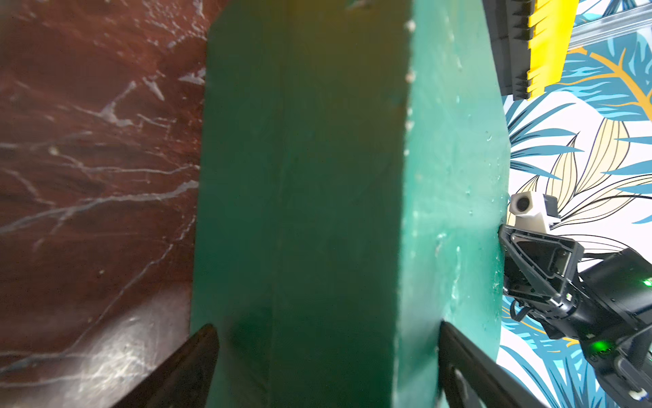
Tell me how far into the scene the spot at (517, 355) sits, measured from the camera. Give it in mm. 614 millimeters
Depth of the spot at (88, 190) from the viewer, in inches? 3.7 inches
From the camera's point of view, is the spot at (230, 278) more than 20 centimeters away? no
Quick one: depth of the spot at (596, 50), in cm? 54.9 centimeters
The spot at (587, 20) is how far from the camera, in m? 0.534 meters
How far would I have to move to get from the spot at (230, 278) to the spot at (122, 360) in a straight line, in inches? 2.5 inches
